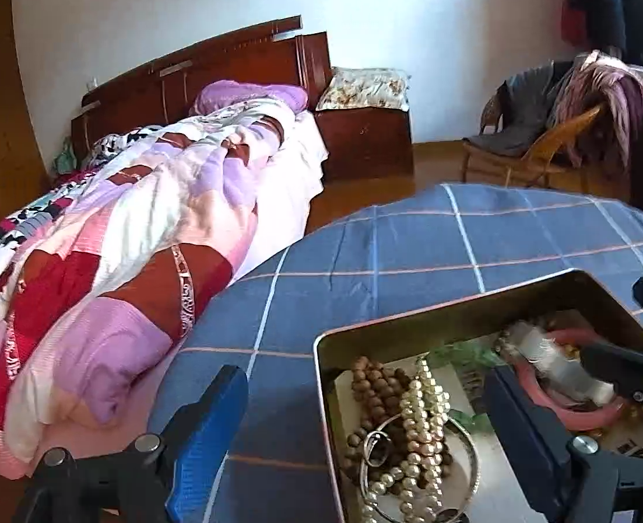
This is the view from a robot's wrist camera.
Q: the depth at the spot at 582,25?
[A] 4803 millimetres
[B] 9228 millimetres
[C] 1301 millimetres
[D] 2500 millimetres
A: [C]
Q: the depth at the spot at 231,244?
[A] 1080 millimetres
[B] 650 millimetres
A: [B]
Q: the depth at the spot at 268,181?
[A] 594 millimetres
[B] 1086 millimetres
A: [B]
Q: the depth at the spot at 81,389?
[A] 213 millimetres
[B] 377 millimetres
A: [B]
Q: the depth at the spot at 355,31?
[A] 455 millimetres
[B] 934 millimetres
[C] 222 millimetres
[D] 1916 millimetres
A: [D]
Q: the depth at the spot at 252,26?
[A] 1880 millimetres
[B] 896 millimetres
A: [A]
